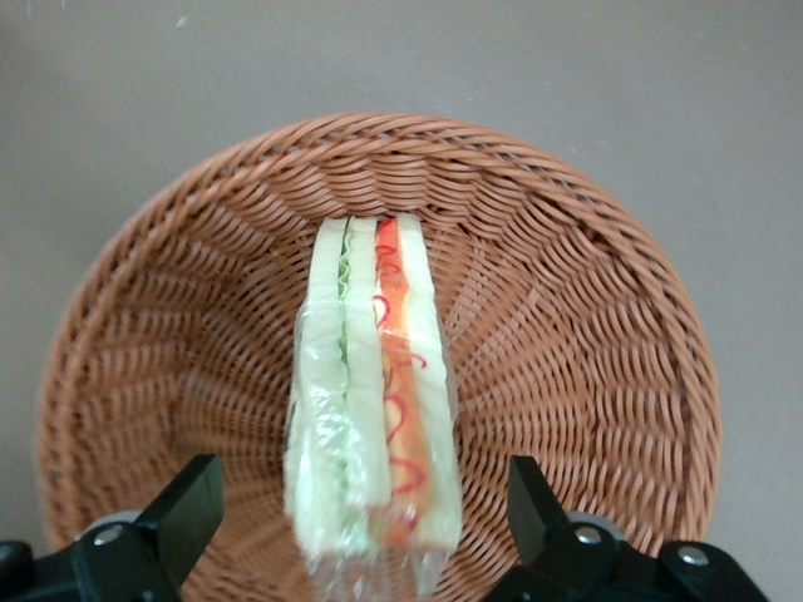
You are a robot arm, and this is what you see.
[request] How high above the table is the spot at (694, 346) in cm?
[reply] Roughly 5.3 cm.
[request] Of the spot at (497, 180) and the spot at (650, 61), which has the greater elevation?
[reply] The spot at (497, 180).
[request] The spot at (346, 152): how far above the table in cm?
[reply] Roughly 5.5 cm.
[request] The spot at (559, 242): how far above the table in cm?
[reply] Roughly 3.6 cm.
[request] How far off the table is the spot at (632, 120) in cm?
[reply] Roughly 0.0 cm.
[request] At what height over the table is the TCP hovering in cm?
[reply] Roughly 9.8 cm.
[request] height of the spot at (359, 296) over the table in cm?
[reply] Roughly 7.0 cm.
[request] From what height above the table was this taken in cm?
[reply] Roughly 25.7 cm.
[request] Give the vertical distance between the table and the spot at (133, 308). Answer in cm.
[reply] Roughly 4.6 cm.
